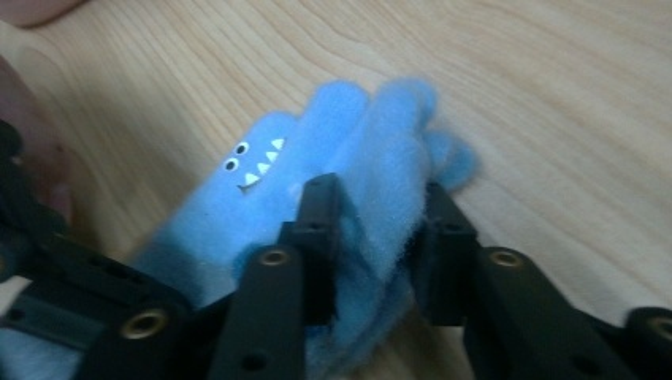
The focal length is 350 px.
Q1. Which of point (316, 182) and point (420, 34) is the camera farther from?
A1. point (420, 34)

Q2. What's the range from the camera to point (579, 76) in millimetres? Leave out the unit.
A2. 123

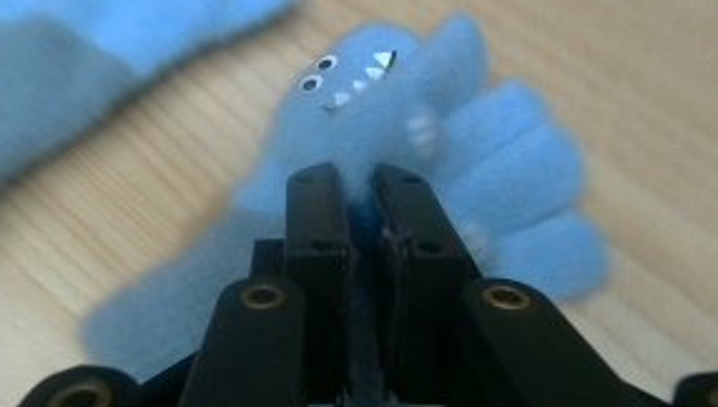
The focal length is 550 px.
Q3. Which of point (86, 184) and point (322, 43) is the camera farther from?
A3. point (322, 43)

Q4. What's the range from the camera to point (686, 187) in millimetres? Leave out the unit.
A4. 150

